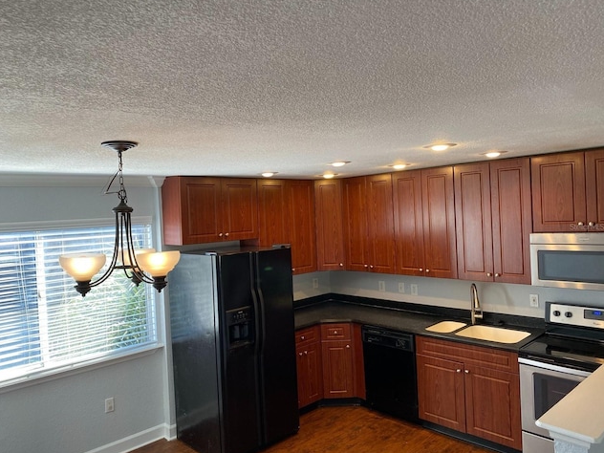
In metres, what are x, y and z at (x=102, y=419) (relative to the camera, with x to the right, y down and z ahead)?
(-1.59, 1.54, 3.75)

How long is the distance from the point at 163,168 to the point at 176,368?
1840mm

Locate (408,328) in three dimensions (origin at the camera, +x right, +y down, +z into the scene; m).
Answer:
(0.92, 0.88, 4.06)

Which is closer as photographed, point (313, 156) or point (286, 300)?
point (313, 156)

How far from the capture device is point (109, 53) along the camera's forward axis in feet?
3.28

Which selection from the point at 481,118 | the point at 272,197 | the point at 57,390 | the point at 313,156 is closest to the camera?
the point at 481,118

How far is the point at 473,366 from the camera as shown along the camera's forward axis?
361cm

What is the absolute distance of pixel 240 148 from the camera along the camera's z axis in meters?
2.39

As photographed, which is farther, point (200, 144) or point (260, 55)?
point (200, 144)

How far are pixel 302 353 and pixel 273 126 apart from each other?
2.93m

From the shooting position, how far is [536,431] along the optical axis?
3.22 metres

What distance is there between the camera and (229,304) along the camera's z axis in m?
3.60

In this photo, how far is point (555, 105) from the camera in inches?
68.7

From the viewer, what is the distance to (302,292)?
516 cm

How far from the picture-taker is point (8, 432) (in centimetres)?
328

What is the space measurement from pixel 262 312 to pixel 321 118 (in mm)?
2283

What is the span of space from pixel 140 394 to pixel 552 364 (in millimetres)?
3181

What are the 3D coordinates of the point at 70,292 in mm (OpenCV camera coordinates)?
(-1762, 505, 3575)

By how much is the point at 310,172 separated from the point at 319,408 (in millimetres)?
2241

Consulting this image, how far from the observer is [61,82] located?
1175 mm

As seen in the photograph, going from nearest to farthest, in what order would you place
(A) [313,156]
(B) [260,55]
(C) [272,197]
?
(B) [260,55] → (A) [313,156] → (C) [272,197]

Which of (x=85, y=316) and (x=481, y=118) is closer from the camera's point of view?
(x=481, y=118)

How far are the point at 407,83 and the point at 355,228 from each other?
3.42m
